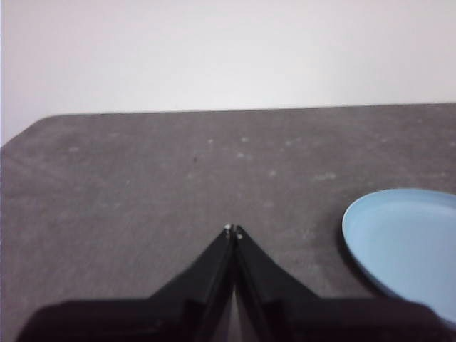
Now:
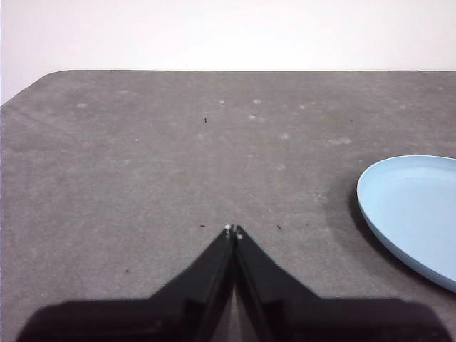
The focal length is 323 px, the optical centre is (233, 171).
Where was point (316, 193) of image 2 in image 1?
[304, 229]
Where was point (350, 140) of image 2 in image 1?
[334, 175]
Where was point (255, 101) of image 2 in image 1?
[243, 139]
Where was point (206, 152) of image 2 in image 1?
[196, 191]
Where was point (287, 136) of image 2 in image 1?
[274, 173]
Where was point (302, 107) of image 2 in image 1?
[288, 143]
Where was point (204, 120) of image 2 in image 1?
[194, 159]
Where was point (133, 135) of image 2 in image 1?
[124, 178]
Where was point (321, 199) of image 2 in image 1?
[309, 236]
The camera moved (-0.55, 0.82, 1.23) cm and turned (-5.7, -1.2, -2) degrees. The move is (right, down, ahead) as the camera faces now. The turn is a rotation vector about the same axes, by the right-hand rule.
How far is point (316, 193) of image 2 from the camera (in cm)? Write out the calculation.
In image 1: (304, 229)
Lens distortion: small
Corrected for the turn = (304, 229) rotated by (5.7, 1.2, 2) degrees = (309, 199)
Shift in x = 309 - 316 = -7 px, too small to triangulate
Depth by eye ≈ 35.4 cm
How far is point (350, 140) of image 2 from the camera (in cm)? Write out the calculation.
In image 1: (334, 175)
Lens distortion: small
Corrected for the turn = (334, 175) rotated by (5.7, 1.2, 2) degrees = (342, 146)
Shift in x = 342 - 350 = -8 px, too small to triangulate
Depth by eye ≈ 46.6 cm
